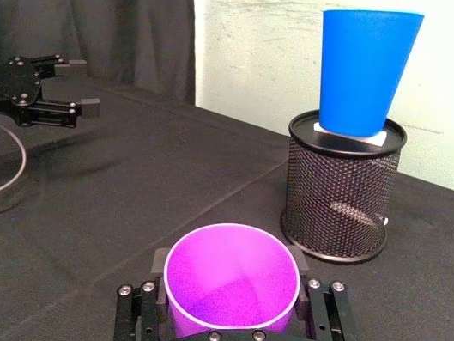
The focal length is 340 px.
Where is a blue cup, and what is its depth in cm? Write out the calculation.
Pixel: (366, 44)
Opposite edges: (366, 136), (373, 10)
Apparent span = sqrt((373 - 366)^2 + (136 - 10)^2) = 126 px
Actual span ≈ 8.2 cm
Depth = focal length * actual span / apparent span = 340 * 8.2 / 126 = 22.1 cm
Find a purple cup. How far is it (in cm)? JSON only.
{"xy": [231, 276], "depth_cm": 16.7}
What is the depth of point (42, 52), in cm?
75.1
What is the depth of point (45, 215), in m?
0.328
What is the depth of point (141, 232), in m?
0.305
